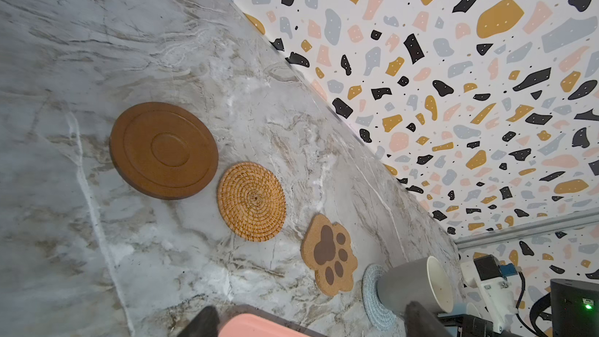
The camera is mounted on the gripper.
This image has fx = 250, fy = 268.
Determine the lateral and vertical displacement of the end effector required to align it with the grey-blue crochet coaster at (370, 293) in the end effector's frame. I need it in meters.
0.112 to the right, then 0.278 down
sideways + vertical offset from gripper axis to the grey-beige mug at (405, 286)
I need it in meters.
0.159 to the right, then 0.238 down
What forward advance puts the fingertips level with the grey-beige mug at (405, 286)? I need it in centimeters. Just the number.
22.5
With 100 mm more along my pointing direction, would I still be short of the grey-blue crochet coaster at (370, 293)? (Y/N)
Y
